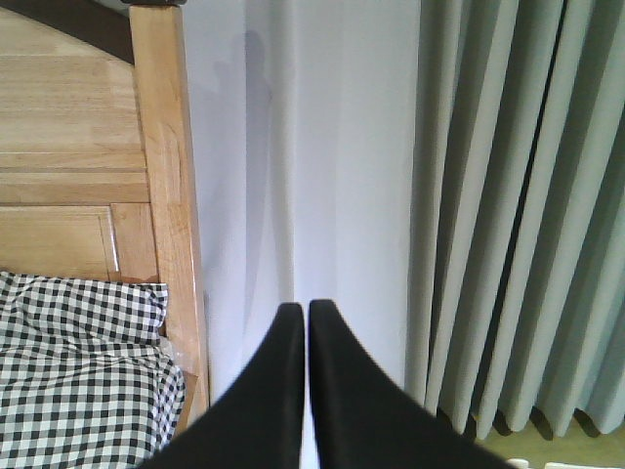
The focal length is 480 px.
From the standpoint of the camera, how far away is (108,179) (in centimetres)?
76.5

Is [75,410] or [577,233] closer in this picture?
[75,410]

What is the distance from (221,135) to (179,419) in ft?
1.588

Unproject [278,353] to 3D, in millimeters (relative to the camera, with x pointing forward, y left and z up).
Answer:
(91, 4, -26)

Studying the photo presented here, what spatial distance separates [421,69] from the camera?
2.933 ft

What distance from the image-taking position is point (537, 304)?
113.8cm

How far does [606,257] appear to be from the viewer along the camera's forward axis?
108.9 cm

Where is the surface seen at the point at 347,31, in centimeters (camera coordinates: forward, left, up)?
(82.4, -7.7, 30.9)

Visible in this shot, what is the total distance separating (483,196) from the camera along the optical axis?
104.2 centimetres

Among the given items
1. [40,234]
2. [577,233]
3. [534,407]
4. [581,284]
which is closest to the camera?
[40,234]

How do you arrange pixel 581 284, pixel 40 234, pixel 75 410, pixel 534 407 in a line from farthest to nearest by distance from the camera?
pixel 534 407 > pixel 581 284 > pixel 40 234 > pixel 75 410

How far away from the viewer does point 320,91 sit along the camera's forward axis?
0.846 metres

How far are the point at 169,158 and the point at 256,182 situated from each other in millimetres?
204

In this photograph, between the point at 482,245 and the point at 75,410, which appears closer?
the point at 75,410

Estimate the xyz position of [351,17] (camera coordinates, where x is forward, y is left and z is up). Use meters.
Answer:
(0.816, -0.083, 0.330)

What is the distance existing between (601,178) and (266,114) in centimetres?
71.1

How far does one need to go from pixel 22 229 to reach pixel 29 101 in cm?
20.9

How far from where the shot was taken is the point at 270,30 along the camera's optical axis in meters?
0.814

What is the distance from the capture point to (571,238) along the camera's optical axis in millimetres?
1072

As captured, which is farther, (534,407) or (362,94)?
(534,407)

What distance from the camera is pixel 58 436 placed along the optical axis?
23.88 inches

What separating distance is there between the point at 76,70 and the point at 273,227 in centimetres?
40.7

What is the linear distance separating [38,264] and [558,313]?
109.2 centimetres
